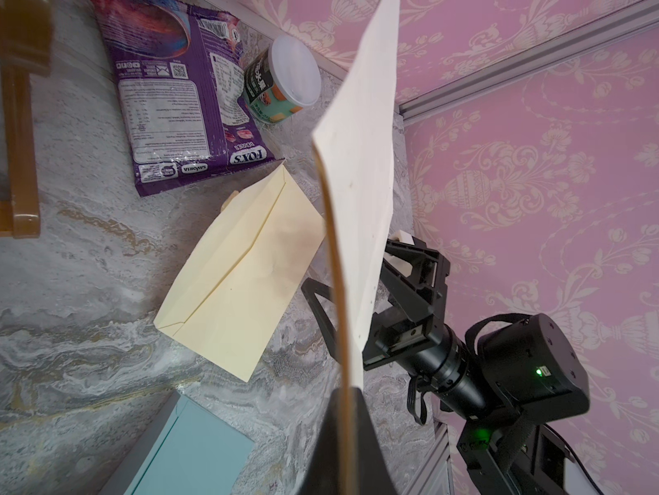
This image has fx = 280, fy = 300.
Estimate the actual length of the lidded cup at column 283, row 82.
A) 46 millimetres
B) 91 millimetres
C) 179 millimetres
B) 91 millimetres
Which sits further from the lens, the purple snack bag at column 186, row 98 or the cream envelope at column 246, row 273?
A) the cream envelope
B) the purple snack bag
A) the cream envelope
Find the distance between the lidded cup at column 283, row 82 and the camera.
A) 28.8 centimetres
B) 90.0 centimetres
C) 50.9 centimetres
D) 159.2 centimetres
A) 28.8 centimetres
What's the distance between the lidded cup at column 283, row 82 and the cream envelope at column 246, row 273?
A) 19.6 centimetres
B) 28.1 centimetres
A) 19.6 centimetres
